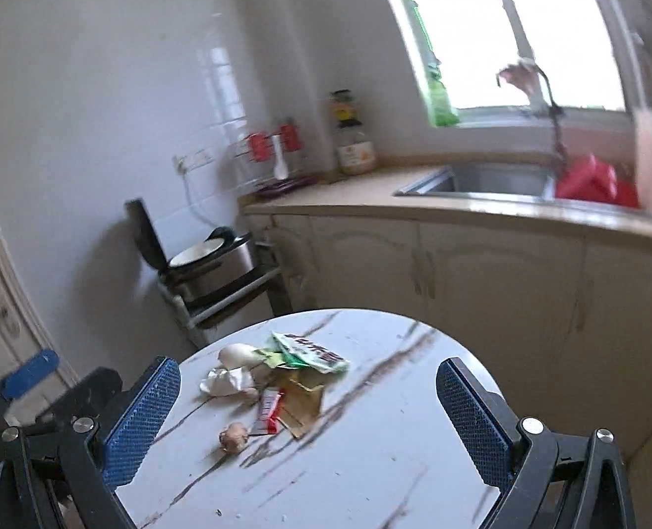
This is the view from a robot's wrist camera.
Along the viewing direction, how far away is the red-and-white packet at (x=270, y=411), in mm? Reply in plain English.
Seen from the camera, the red-and-white packet at (x=270, y=411) lies at a depth of 344mm.
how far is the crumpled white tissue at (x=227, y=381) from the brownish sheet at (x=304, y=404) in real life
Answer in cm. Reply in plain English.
The vector from the brownish sheet at (x=304, y=404) to the crumpled white tissue at (x=227, y=381) has a length of 11.7cm.
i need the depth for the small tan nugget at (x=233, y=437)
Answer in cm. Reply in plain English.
Looking through the camera, the small tan nugget at (x=233, y=437) is about 30.3cm away.
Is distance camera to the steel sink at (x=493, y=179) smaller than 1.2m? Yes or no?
yes
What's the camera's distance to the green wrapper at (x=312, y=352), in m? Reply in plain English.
The distance between the lens and the green wrapper at (x=312, y=352) is 0.416m.
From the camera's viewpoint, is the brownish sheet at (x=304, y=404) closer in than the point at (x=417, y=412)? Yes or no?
no
